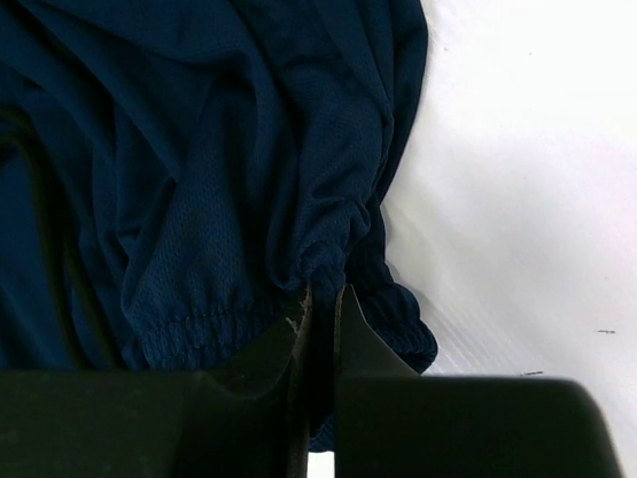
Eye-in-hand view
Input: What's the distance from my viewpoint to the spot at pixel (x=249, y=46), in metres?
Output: about 0.173 metres
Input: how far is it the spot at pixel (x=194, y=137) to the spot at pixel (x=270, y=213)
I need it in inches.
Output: about 1.8 inches
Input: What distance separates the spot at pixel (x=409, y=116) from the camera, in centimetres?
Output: about 17.9 centimetres
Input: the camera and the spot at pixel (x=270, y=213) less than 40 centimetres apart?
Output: yep
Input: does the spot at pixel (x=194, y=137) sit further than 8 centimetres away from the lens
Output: yep
